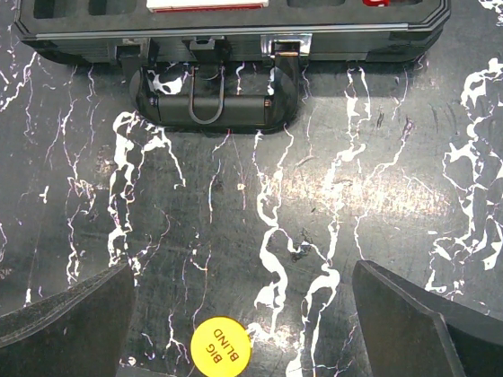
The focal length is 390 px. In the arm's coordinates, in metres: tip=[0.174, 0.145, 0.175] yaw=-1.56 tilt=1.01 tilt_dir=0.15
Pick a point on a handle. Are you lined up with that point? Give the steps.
Handle: pixel (236, 112)
Spot straight below the gripper: (289, 266)
Error right in the image: about -0.037 m
Error up in the image: about 0.121 m
Image right, in the arm's axes = (cos(yaw), sin(yaw)) = (cos(-1.56), sin(-1.56)) = (0.011, -1.000)
Image up, in the arm's axes = (-sin(yaw), cos(yaw)) = (1.000, 0.011)
Move = error right * image right + error up * image up = -0.037 * (0.011, -1.000) + 0.121 * (1.000, 0.011) = (0.121, 0.038) m
New position = tip + move = (0.174, 0.145) + (0.121, 0.038) = (0.295, 0.183) m
Distance to move = sqrt(0.121^2 + 0.038^2) = 0.127 m
Lined up (within 0.02 m)? 0.127 >= 0.02, so no
